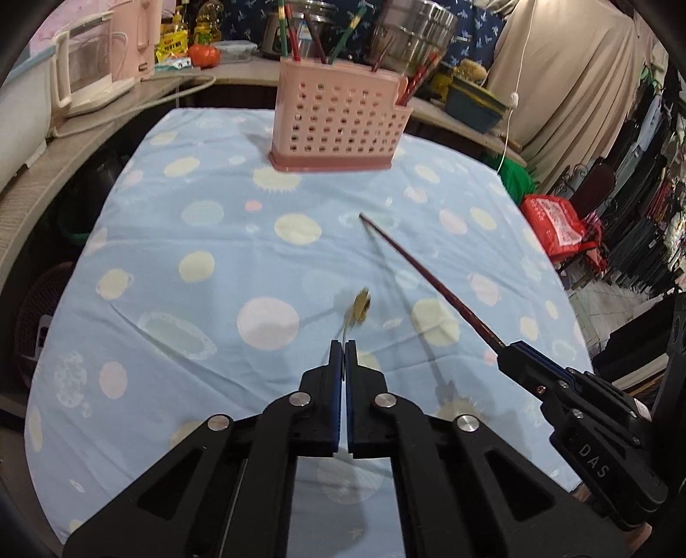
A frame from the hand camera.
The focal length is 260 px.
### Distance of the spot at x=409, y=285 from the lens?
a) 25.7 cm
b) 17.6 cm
a) 25.7 cm

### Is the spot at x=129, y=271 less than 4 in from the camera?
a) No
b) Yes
a) No

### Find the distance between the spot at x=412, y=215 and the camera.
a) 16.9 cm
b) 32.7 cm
b) 32.7 cm

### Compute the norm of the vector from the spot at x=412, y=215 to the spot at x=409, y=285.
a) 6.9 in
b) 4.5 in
b) 4.5 in

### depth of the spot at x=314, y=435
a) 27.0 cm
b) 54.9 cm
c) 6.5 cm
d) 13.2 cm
c) 6.5 cm

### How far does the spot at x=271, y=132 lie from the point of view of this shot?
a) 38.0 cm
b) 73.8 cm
a) 38.0 cm

